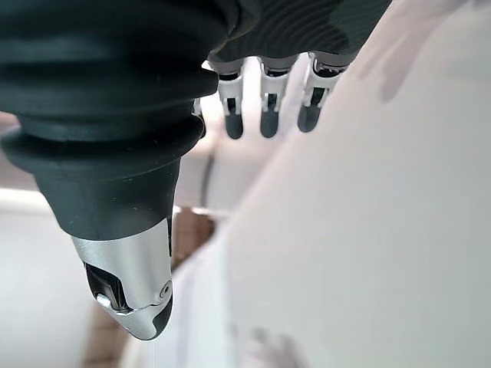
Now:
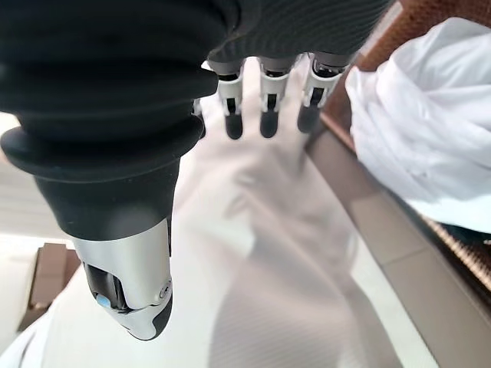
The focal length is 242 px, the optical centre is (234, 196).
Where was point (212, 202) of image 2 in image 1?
[437, 73]
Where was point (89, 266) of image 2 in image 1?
on the gripper
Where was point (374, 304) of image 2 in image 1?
out of view
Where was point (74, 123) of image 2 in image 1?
on the gripper
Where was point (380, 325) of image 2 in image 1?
out of view
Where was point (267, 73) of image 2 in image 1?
on the gripper
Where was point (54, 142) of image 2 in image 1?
on the gripper
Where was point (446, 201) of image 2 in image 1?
out of view
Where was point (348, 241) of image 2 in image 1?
out of view
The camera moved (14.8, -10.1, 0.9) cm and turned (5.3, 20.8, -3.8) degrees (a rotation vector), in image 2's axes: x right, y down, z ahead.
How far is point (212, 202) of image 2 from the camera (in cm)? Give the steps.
In image 1: (437, 73)
Lens distortion: small
With the camera's turn undone = (437, 73) rotated by (-5.3, -20.8, 3.8) degrees = (319, 128)
Shift in x = 319 − 212 = 107 px
Pixels from centre = 319 − 234 = 85 px
Depth = (focal length × move right − pixels from centre × move ahead) / shift = (242 × 14.8 − 85 × 0.9) / 107 = (3581.6 − 76.5) / 107 = 3505.1 / 107 = 32.8 cm
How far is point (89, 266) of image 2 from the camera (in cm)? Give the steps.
In image 1: it moves with the camera, so can't triangulate
Depth ≈ 7.3 cm
